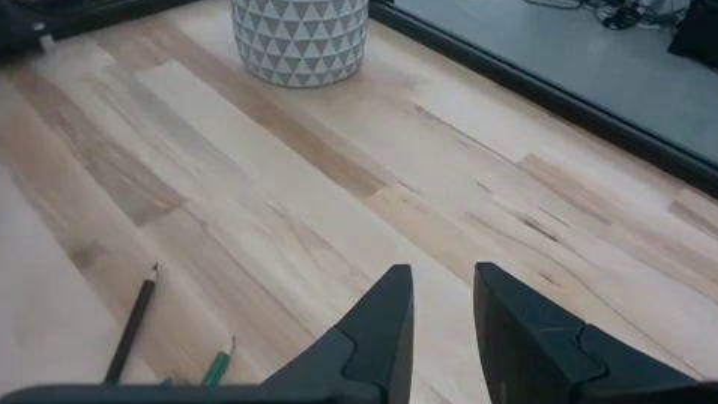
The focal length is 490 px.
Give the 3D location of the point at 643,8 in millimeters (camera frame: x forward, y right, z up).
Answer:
(2751, 1698, 1157)

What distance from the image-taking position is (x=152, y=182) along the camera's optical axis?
15.15 inches

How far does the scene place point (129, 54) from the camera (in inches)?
20.25

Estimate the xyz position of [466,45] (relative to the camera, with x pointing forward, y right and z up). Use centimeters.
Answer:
(53.4, 12.0, 17.4)

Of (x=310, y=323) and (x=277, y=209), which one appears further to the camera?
(x=277, y=209)

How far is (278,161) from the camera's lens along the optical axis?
16.04 inches

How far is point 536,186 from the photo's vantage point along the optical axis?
39.7cm

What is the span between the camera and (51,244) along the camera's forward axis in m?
0.340

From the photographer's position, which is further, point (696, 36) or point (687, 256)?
point (696, 36)

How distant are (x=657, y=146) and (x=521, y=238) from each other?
6.96 inches

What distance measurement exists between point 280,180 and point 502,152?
195mm

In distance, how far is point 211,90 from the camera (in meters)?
0.475

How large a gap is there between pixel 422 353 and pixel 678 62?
273.5 cm

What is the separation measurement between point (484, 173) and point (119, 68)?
14.53 inches

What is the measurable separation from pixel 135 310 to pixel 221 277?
0.052 metres

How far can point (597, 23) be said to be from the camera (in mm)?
2634

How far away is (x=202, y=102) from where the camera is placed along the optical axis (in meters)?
0.461

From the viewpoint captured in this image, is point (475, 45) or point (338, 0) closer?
point (338, 0)

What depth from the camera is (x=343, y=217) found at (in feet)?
1.202

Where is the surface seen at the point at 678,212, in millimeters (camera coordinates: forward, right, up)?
(381, 263, -9)

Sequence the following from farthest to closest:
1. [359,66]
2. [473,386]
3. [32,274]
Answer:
[359,66] → [32,274] → [473,386]

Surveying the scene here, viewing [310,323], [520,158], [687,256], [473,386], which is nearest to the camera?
[473,386]

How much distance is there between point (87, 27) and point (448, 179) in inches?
16.83
